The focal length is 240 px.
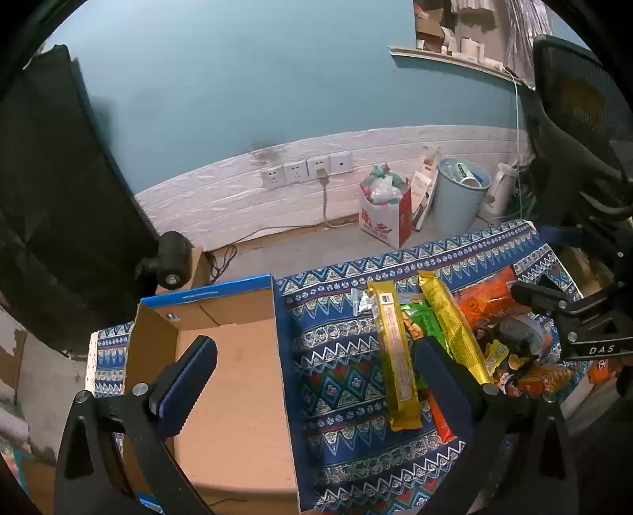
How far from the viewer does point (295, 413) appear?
9.04 inches

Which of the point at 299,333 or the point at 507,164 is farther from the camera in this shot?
the point at 507,164

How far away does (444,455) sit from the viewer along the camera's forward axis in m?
0.204

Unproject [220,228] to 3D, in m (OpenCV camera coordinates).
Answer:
(-0.370, -0.150, 0.887)

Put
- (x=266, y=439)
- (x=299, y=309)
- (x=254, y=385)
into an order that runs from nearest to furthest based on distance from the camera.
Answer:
1. (x=266, y=439)
2. (x=254, y=385)
3. (x=299, y=309)

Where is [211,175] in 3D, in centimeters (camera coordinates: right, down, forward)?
(-34.9, -30.6, 72.1)

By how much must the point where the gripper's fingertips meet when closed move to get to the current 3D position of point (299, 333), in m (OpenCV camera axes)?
(-0.022, 0.063, 0.216)

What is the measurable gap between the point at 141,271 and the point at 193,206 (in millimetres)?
300

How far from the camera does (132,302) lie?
2.020 ft

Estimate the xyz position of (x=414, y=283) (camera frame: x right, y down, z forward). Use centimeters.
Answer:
(16.7, 2.7, 38.3)

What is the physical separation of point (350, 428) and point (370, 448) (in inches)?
1.46

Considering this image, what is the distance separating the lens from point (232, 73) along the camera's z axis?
1.587ft

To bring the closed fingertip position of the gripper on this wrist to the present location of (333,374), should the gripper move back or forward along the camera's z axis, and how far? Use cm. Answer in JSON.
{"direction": "forward", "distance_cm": 16.6}

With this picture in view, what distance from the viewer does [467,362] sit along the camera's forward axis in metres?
0.228

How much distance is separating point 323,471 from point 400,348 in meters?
0.186

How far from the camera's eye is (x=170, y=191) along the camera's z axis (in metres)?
0.712

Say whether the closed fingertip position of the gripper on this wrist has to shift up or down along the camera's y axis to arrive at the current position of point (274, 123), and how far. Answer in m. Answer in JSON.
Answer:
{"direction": "up", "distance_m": 0.474}

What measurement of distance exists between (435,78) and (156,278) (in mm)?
1217

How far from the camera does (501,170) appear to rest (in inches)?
30.99

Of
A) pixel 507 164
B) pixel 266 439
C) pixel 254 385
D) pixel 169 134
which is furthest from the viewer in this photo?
pixel 507 164

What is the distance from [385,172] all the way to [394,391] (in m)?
0.733

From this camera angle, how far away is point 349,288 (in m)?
0.380

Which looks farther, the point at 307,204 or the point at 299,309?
the point at 307,204

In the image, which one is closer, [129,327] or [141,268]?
[129,327]

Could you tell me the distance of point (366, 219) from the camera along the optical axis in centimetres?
84.4

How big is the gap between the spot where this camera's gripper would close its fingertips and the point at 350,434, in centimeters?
20.8

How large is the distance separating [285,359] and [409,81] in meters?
0.850
